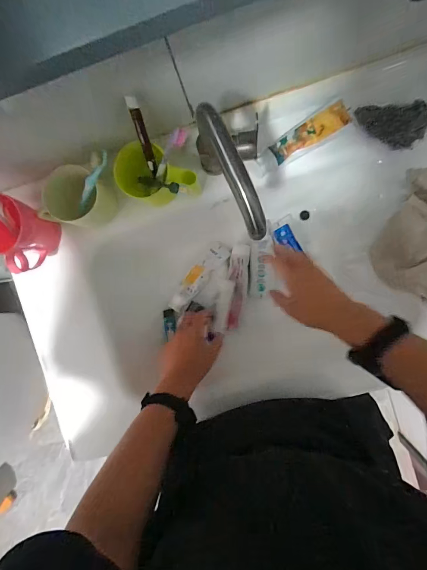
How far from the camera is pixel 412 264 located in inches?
20.96

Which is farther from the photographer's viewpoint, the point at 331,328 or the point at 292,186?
the point at 292,186

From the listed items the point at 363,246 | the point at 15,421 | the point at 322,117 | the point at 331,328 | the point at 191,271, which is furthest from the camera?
the point at 15,421

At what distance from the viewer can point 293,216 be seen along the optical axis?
670 millimetres

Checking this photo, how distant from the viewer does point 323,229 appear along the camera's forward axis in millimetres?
652

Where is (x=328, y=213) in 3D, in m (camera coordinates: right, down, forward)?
(0.221, -0.137, 0.634)

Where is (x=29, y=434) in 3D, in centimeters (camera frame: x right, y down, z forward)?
(-80.5, 65.6, 144.5)

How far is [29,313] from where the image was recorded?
1.956 feet

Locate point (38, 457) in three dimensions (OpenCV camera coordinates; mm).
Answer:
(-801, 787, 1508)

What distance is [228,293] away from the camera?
0.65 metres

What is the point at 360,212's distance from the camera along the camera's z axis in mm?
599

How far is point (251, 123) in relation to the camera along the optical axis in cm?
53.5

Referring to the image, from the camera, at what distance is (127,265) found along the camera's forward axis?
656 millimetres

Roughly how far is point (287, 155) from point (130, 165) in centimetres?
24.1

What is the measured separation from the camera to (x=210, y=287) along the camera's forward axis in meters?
0.67

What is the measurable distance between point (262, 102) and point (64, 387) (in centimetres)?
60.6

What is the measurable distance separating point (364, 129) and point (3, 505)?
1.98m

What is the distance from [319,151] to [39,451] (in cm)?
167.2

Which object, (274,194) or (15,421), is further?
(15,421)

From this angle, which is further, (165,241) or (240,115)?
(165,241)

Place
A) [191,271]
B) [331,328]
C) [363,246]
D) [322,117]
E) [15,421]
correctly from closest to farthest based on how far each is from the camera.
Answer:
[331,328] → [322,117] → [363,246] → [191,271] → [15,421]

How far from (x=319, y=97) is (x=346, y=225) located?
0.23 m

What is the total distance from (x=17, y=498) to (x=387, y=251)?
1875mm
